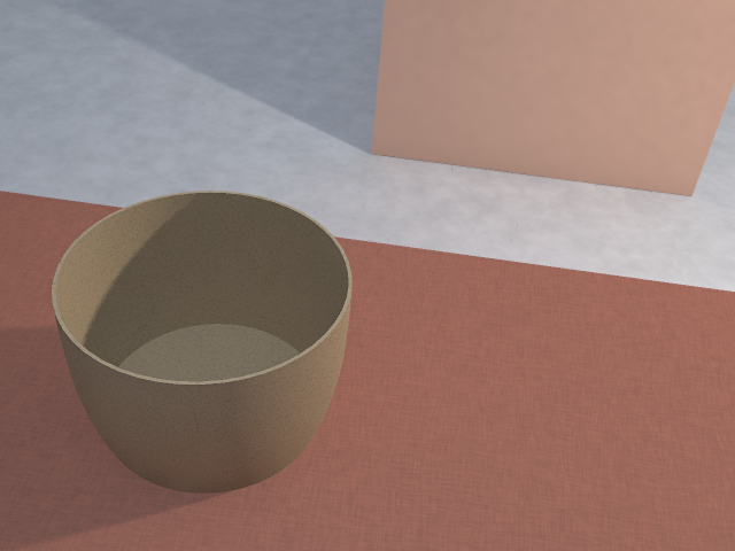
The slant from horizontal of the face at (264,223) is 89°.
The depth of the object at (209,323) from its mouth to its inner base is 13cm.
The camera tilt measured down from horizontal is 40°.
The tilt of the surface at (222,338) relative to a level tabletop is 0°.
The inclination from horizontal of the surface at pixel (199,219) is 89°.
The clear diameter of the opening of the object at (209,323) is 20cm.
